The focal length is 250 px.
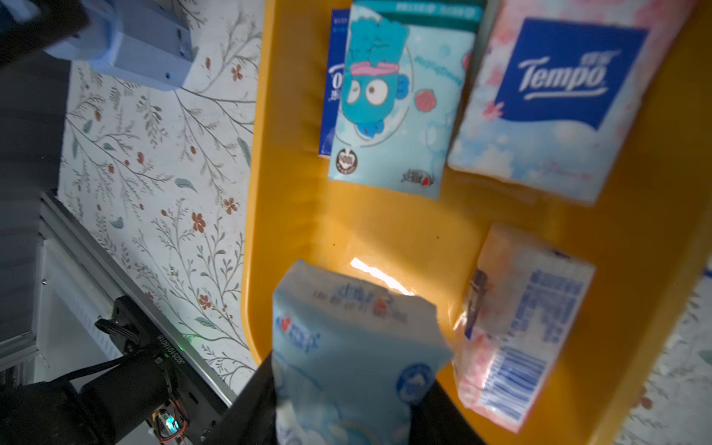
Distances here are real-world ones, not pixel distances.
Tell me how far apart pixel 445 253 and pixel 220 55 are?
222mm

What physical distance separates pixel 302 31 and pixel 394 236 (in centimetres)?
12.0

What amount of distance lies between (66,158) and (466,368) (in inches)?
18.84

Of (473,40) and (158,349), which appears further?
(158,349)

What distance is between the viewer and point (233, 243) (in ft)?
0.744

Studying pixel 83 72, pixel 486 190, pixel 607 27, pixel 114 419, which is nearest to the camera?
pixel 607 27

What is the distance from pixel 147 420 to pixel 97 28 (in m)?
0.353

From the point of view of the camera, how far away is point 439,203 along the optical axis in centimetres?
15.4

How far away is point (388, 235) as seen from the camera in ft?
0.556

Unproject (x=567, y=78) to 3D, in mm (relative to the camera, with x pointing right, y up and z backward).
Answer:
(72, 42, -81)

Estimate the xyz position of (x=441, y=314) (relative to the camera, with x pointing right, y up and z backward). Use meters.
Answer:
(0.063, -0.059, -0.164)

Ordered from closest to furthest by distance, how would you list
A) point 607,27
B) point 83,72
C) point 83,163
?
1. point 607,27
2. point 83,72
3. point 83,163

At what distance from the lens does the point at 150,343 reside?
29.0 cm

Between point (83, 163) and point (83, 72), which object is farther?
point (83, 163)

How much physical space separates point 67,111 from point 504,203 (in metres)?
0.473

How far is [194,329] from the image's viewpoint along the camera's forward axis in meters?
0.266

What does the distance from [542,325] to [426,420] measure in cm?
6.5

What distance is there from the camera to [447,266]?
0.521 feet

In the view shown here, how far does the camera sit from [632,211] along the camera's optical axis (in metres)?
0.086

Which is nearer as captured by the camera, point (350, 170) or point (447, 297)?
point (350, 170)

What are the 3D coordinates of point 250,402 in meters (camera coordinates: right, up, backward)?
(-0.025, -0.046, -0.067)

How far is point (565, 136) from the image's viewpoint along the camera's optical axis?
0.084 metres

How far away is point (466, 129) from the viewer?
9.7cm
